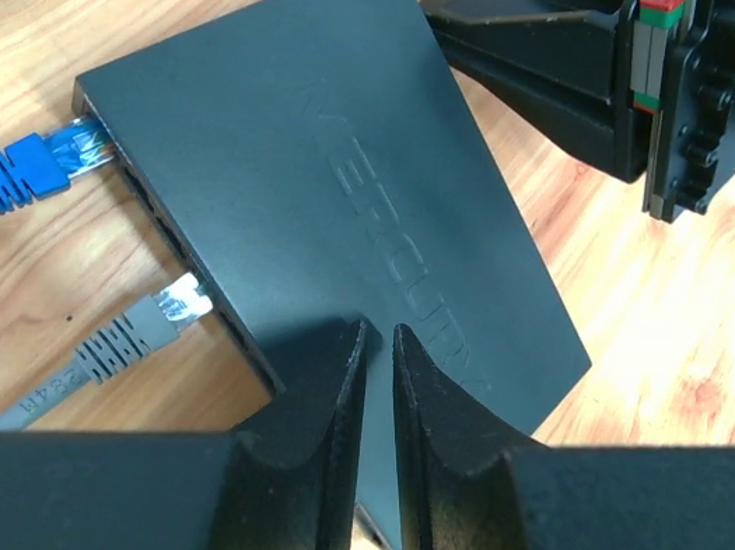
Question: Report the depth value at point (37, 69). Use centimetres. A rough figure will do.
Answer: 14cm.

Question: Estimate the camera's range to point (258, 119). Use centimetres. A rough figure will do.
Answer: 14cm.

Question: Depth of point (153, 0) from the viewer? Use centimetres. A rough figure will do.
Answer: 15cm.

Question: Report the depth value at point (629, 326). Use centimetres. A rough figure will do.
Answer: 25cm.

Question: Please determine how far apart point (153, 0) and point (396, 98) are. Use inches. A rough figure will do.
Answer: 3in.

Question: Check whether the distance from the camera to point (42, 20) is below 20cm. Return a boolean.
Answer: True

